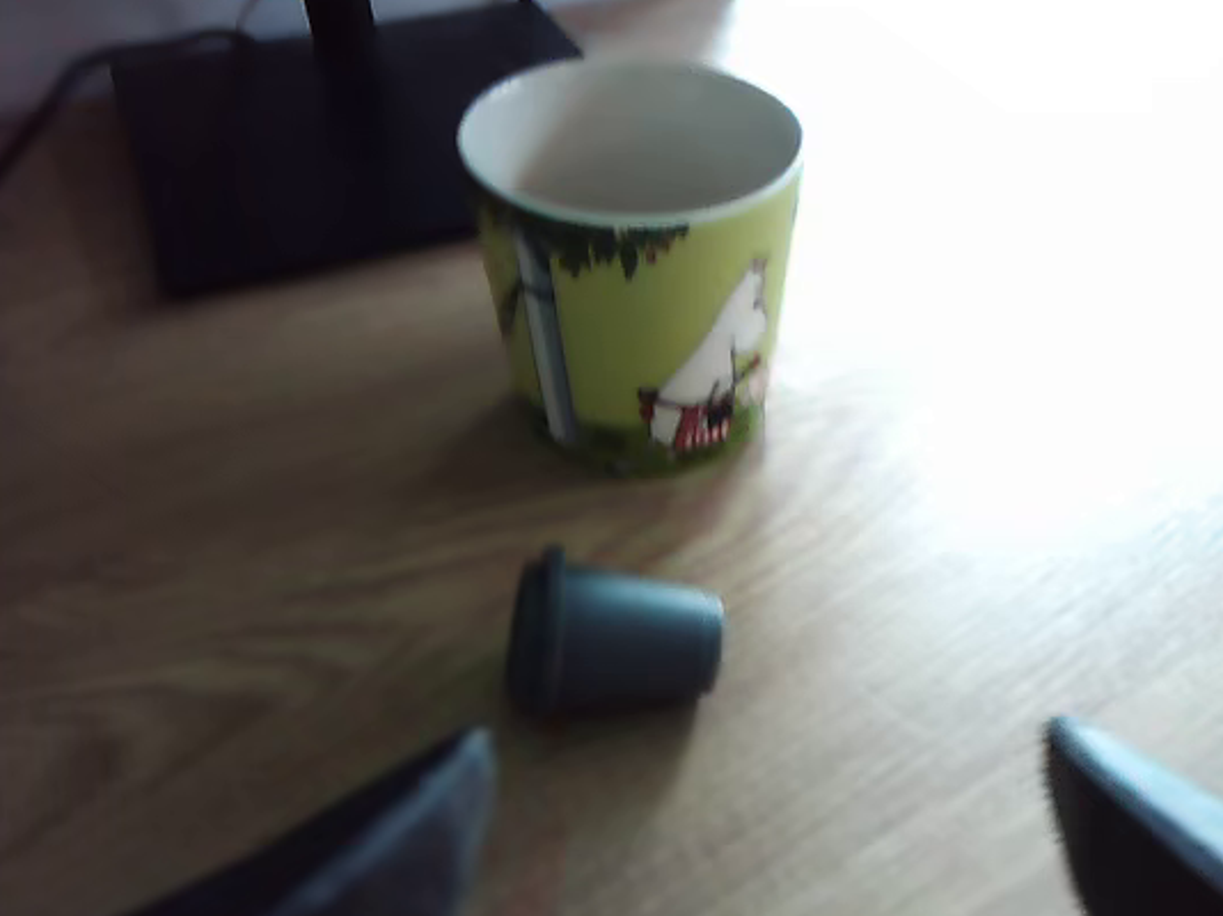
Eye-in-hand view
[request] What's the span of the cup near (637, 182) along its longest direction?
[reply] 10.8 cm
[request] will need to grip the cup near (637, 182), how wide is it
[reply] 7.1 cm
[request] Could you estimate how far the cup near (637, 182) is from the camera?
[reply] 29.1 cm
